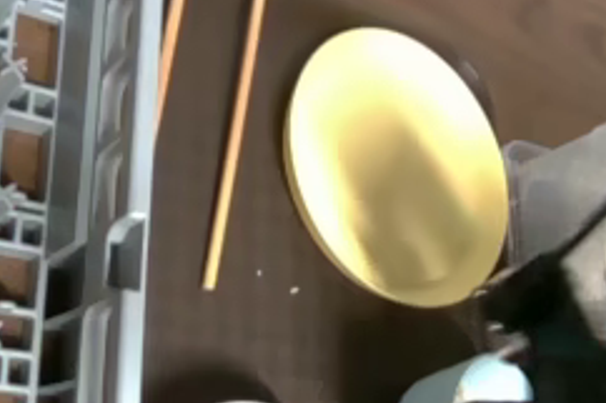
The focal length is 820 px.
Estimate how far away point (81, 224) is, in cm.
35.9
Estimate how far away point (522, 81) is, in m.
0.630
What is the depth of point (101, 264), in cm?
33.7
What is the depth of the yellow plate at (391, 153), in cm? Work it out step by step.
Real size ≈ 18.1 cm
Edge pixels: (349, 34), (440, 305)
Apparent size = √((440 − 349)² + (305 − 34)²) = 286 px
Distance = focal length × real size / apparent size = 820 × 18.1 / 286 = 51.9 cm
